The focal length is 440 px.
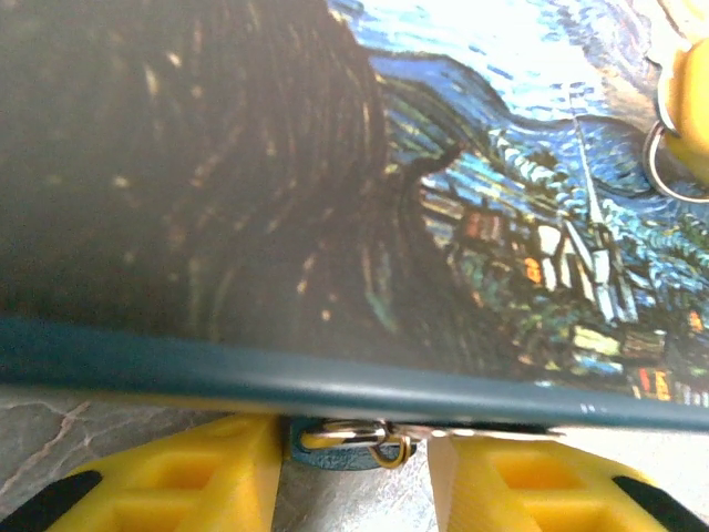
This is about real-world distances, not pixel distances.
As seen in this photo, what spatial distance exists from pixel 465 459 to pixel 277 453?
4.0 cm

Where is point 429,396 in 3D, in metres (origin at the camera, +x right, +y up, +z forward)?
(0.009, -0.014, 0.048)

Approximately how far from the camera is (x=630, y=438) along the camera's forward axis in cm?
17.1

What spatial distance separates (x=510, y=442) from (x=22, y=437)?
86 mm

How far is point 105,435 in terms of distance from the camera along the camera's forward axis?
8.4 cm

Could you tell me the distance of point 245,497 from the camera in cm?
6.5

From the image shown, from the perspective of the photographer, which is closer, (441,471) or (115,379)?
(115,379)

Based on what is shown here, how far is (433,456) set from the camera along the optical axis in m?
0.089

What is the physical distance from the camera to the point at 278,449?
0.295 feet

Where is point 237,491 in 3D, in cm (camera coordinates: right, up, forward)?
(-1.6, -3.2, 6.2)

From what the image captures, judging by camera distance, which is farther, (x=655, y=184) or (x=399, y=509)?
(x=399, y=509)

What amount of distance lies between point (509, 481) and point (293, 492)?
1.98 inches

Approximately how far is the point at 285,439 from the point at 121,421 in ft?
0.109

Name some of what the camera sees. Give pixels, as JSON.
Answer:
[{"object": "key ring", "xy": [661, 159]}, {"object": "padlock", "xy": [334, 442]}]

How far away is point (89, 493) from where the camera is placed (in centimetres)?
5.9

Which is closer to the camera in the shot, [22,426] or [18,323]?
[18,323]

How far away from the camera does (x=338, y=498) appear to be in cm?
10.4

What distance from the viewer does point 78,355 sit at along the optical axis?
0.123ft
